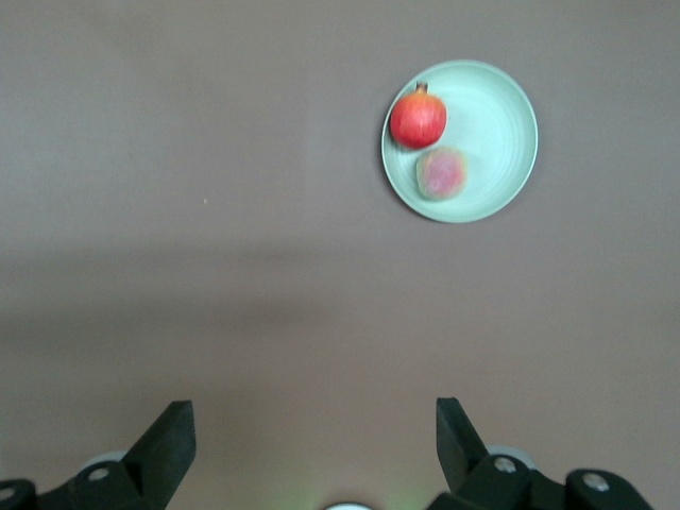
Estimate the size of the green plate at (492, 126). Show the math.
Physical size ≈ 23.1 cm
Opposite edges: (459, 61), (459, 222)
Apparent size = 222 - 61 = 161 px
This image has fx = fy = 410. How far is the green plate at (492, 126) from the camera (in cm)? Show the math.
Distance from the camera = focal length * physical size / apparent size = 410 * 23.1 / 161 = 58.8 cm
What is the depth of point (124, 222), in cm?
64.2
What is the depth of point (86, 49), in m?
0.602
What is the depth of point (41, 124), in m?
0.620
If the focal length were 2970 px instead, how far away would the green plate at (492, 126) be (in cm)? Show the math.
Distance from the camera = focal length * physical size / apparent size = 2970 * 23.1 / 161 = 426.1 cm
